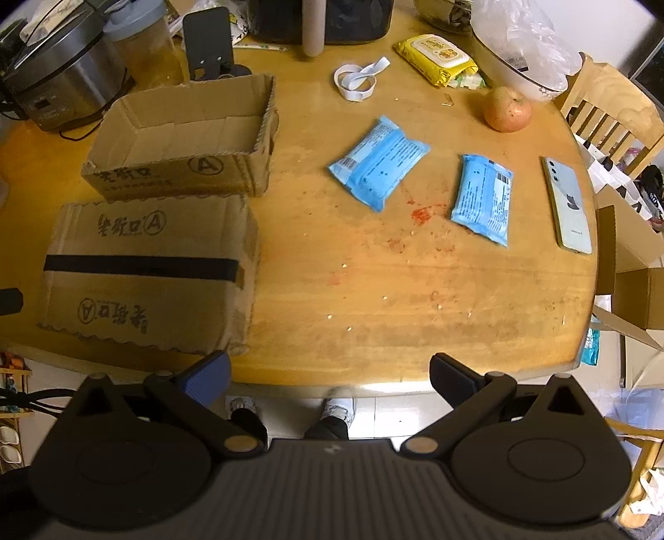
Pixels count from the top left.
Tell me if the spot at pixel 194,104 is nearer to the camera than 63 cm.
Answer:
Yes
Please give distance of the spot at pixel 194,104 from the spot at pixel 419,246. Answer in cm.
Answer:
Straight line: 34 cm.
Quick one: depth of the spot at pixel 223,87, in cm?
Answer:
31 cm, roughly.
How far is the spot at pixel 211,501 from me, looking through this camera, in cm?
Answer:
Roughly 4 cm from the viewpoint.
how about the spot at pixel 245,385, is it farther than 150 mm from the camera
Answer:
Yes
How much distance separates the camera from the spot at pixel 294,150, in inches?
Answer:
It's 14 in away.
